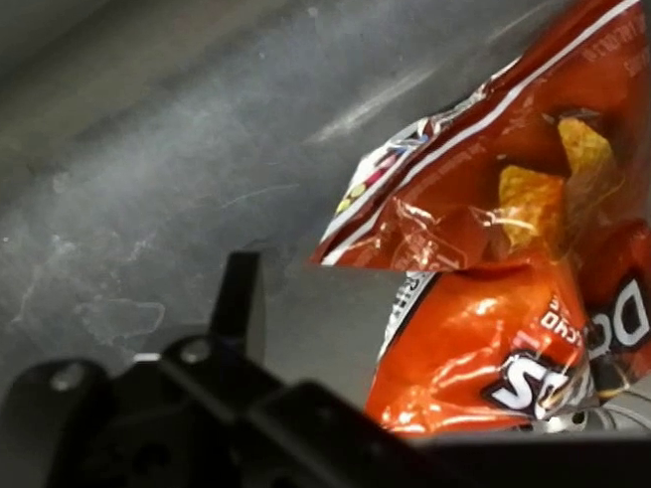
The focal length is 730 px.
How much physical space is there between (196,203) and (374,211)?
9.2cm

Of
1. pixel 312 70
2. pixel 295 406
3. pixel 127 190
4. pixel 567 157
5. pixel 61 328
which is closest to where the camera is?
pixel 295 406

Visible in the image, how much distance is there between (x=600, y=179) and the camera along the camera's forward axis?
0.210 meters

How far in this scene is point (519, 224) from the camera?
0.192 metres

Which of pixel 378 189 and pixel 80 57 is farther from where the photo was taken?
pixel 80 57

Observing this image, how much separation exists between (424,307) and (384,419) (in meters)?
0.038

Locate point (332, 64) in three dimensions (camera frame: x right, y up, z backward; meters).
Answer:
(0.002, 0.063, -0.251)

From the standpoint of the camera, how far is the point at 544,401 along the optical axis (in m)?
0.214

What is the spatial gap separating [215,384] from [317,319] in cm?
19.4

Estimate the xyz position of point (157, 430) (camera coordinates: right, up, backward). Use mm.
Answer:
(-25, -27, -108)

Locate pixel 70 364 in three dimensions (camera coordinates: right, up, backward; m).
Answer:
(-0.039, -0.018, -0.113)

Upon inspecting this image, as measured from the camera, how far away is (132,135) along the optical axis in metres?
0.266

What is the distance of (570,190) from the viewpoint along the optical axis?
0.199 metres

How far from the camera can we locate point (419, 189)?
0.208 meters

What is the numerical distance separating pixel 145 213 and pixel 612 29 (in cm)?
17.7

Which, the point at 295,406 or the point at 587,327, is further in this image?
the point at 587,327

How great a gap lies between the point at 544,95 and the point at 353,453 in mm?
152

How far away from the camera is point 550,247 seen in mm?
192

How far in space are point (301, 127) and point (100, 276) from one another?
10.4 cm

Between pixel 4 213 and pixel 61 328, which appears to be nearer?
pixel 4 213

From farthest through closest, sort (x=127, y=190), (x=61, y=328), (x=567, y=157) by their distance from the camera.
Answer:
(x=61, y=328), (x=127, y=190), (x=567, y=157)

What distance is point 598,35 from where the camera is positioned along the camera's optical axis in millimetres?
212

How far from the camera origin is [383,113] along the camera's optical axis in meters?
0.258
